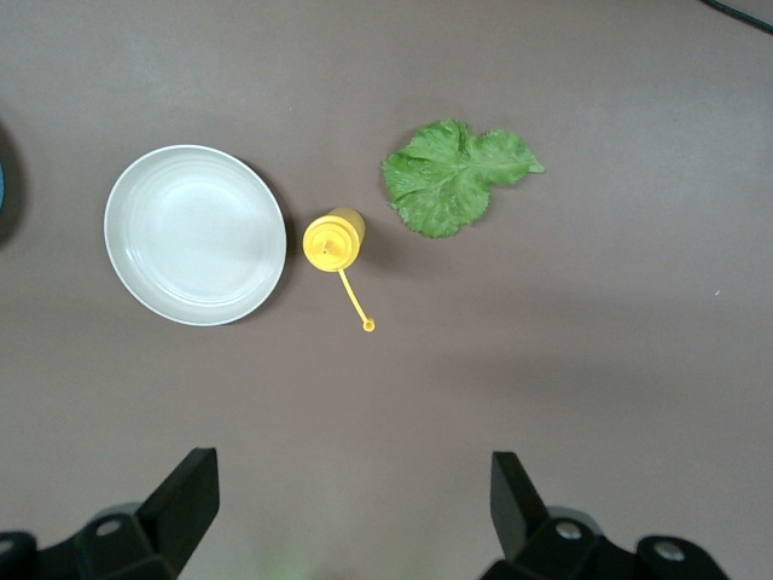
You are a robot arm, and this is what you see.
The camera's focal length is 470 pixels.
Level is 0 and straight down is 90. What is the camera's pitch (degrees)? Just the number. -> 76
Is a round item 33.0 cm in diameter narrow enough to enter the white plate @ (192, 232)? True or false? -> false
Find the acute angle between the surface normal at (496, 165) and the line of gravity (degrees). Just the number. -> 17
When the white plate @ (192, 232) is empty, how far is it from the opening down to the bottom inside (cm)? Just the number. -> 1.9
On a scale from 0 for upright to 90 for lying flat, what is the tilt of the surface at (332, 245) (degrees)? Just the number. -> 86
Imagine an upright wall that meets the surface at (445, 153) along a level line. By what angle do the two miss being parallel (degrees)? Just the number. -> 71
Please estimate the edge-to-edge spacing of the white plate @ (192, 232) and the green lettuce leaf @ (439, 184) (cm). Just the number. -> 11.7
